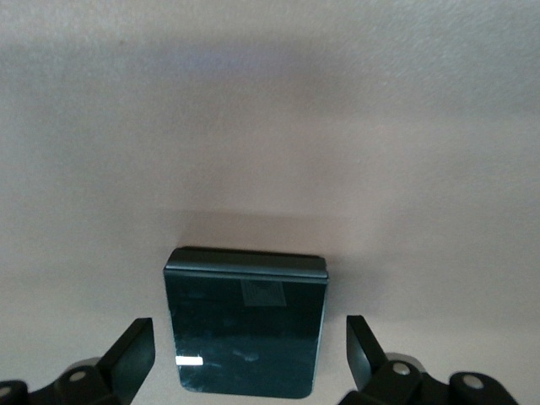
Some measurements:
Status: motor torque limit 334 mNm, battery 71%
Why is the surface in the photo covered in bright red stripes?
It isn't striped; the surface is plain and pale.

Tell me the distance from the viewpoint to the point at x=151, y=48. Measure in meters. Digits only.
0.116

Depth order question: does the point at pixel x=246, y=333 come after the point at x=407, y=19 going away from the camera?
yes

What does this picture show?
A dark, glossy, roughly rectangular object rests on a plain pale surface, with two black gripper fingers reaching in from the lower corners.

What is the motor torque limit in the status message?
334 mNm

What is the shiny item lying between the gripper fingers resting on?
A plain, pale surface

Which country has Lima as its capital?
Lima is the capital of Peru.

